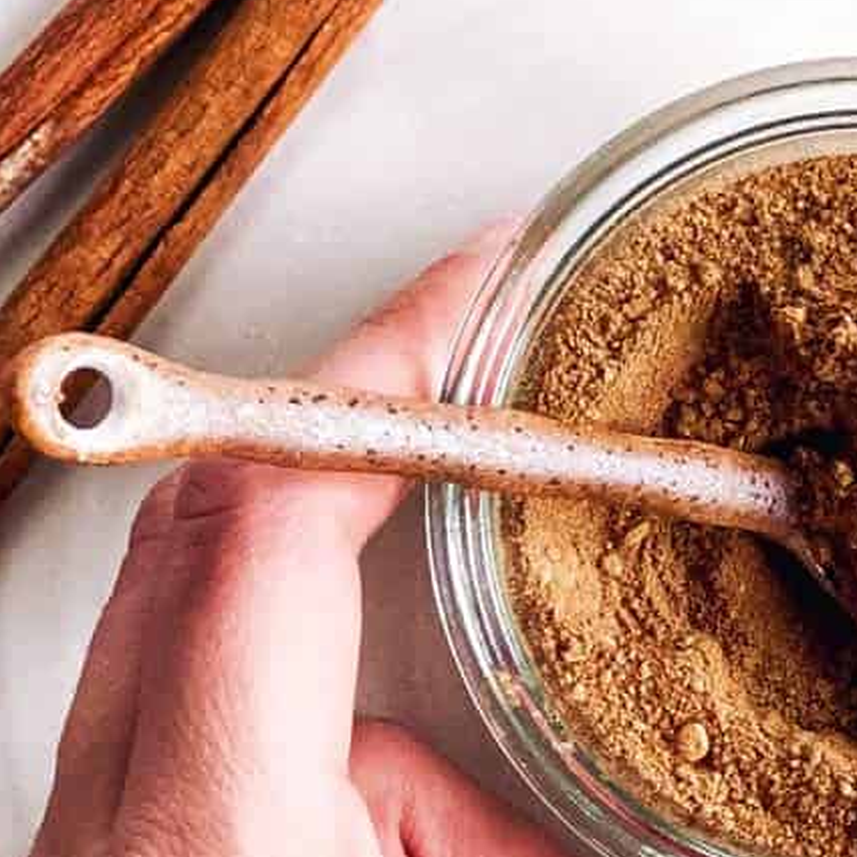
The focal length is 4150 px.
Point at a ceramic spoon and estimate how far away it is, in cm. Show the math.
Position in the image: (378, 440)
Endpoints: (17, 388), (797, 505)
Apparent size = √((797 − 17)² + (505 − 388)²) = 789 px
Physical size ≈ 7.7 cm
Depth = focal length × physical size ÷ apparent size = 4150 × 7.7 ÷ 789 = 40.5 cm
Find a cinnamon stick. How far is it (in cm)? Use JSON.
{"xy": [109, 257], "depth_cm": 48.5}
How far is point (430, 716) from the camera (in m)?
0.488
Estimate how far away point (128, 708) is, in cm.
46.2
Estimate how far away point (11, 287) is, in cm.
49.4
